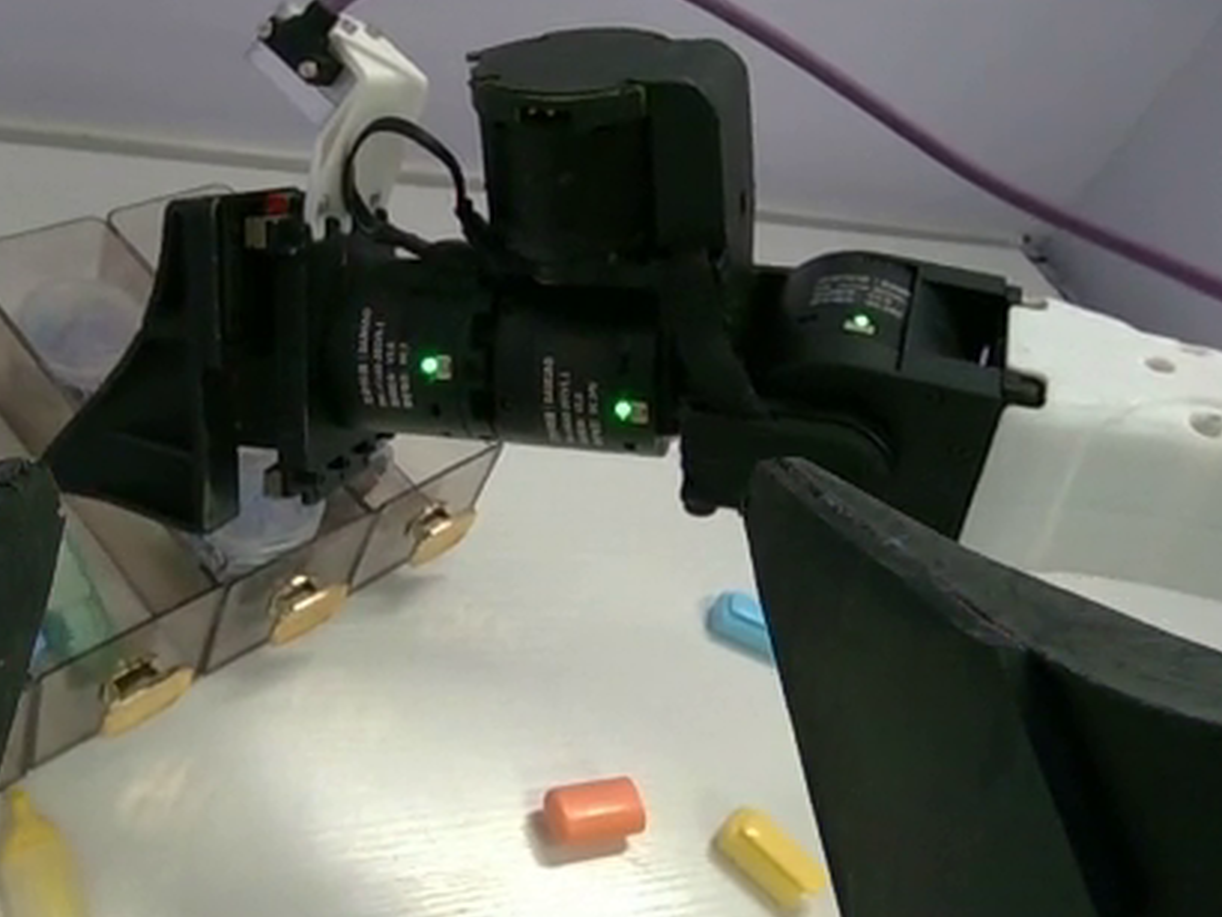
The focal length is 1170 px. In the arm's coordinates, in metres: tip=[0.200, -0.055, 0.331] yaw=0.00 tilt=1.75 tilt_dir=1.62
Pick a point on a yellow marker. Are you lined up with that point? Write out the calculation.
Yellow marker: at (757, 846)
Going straight down, the gripper lands: below the picture
Gap right in the picture ≈ 0.234 m
Gap up in the picture ≈ 0.135 m
Picture right, in the arm's axes = (cos(yaw), sin(yaw)) = (cos(0.00), sin(0.00)) = (1.000, 0.000)
Picture up, in the arm's axes = (-sin(yaw), cos(yaw)) = (0.000, 1.000)
Move = gap right × picture right + gap up × picture up = 0.234 × (1.000, 0.000) + 0.135 × (0.000, 1.000) = (0.234, 0.135) m
Goal = tip + move = (0.200, -0.055) + (0.234, 0.135) = (0.434, 0.080) m
Length of the move = √(0.234² + 0.135²) = 0.270 m
Lined up (within 0.02 m)? 0.270 ≥ 0.02, so no
